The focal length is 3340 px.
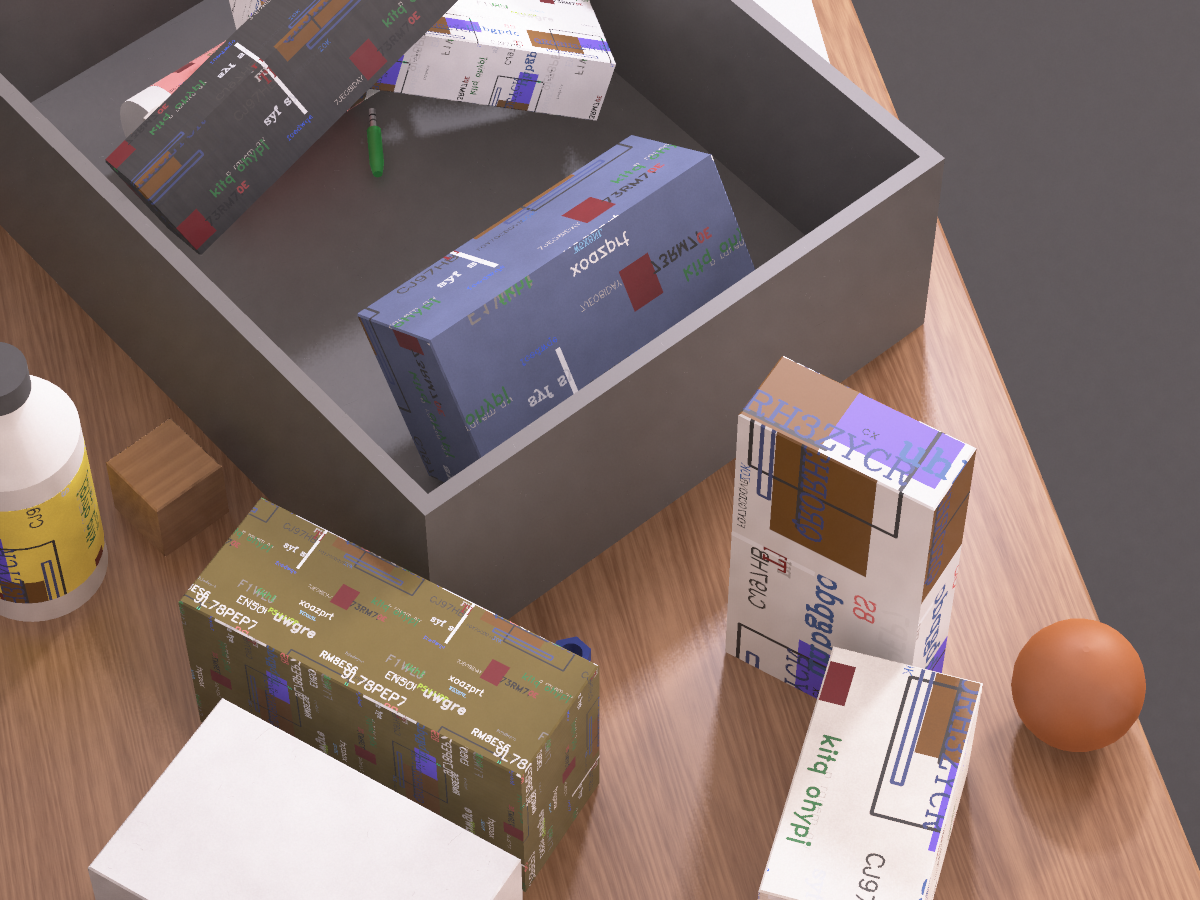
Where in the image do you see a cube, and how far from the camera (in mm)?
(167,487), 1495 mm

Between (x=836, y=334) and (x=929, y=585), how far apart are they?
0.204 metres

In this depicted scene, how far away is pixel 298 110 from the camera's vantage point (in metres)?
1.511

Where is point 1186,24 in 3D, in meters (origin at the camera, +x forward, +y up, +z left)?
(2.851, 0.363, -0.501)

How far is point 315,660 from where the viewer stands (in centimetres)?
137.1

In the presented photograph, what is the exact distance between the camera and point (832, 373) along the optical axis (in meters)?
1.563

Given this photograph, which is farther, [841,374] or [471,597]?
[841,374]

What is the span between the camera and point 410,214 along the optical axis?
5.355 ft

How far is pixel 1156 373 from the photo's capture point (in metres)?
2.631

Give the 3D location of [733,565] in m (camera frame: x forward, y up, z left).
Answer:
(1.429, -0.049, -0.057)

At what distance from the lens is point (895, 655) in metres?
1.410

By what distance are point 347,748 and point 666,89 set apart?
41.7cm

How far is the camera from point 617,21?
1.656 m

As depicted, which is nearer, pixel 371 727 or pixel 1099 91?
pixel 371 727

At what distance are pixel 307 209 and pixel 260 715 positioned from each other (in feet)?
1.018

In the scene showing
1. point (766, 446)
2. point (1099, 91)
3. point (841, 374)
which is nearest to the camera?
point (766, 446)

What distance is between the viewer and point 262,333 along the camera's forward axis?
1.441m

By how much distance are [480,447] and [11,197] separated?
0.283 metres

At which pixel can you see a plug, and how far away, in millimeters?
[375, 145], 1649 millimeters
